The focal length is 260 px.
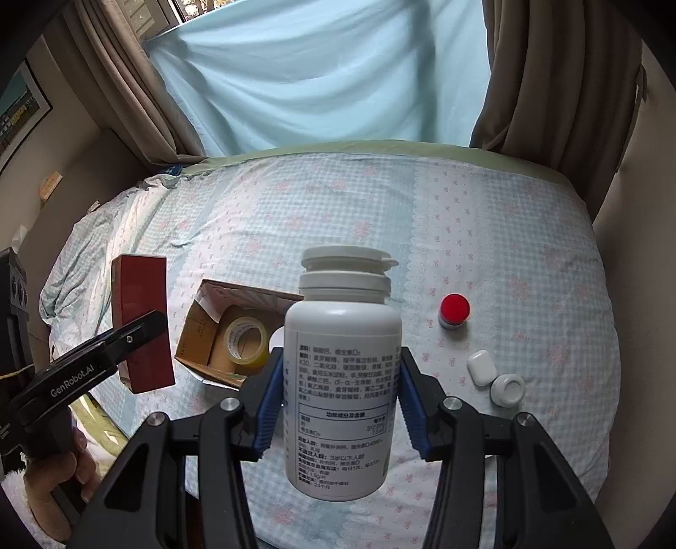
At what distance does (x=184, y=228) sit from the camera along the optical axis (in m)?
0.729

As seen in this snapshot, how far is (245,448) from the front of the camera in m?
0.062

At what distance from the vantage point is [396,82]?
0.655 metres

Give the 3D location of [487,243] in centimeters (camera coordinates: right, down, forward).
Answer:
(31.2, -9.7, 47.3)

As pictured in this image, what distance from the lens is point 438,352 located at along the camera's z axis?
1.365 feet

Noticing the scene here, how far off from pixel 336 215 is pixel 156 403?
0.648m

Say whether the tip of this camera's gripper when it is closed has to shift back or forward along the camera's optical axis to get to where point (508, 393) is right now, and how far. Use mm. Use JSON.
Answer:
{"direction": "forward", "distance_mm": 186}

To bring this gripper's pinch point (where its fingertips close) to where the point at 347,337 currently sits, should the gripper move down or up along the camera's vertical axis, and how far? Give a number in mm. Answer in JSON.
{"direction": "up", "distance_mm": 21}

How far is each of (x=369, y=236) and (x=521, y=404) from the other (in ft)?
1.488

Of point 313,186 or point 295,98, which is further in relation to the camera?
point 295,98

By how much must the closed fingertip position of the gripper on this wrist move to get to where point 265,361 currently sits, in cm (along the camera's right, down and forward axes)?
(-13.8, 9.8, 32.8)

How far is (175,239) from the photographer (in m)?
0.718

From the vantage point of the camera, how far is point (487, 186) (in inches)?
20.90

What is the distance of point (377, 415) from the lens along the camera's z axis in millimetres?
84

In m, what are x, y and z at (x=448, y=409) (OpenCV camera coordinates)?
(0.035, 0.039, 0.071)

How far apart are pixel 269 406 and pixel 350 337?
0.123 feet

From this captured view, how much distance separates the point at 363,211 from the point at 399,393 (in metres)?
0.535

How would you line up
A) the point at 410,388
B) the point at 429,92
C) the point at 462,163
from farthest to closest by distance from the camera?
the point at 429,92 > the point at 462,163 > the point at 410,388

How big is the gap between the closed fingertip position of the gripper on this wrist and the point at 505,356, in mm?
392

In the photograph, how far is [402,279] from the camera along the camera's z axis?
487mm

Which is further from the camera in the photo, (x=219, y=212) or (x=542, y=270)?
(x=219, y=212)

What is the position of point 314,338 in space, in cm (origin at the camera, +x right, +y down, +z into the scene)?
(-0.8, 1.6, 8.4)

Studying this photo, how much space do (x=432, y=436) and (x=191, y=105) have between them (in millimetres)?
1425

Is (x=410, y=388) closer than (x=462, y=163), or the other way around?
(x=410, y=388)

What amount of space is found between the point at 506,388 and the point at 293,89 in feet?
3.610

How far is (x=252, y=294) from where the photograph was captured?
462 mm

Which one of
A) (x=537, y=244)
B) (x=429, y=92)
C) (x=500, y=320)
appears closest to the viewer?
(x=500, y=320)
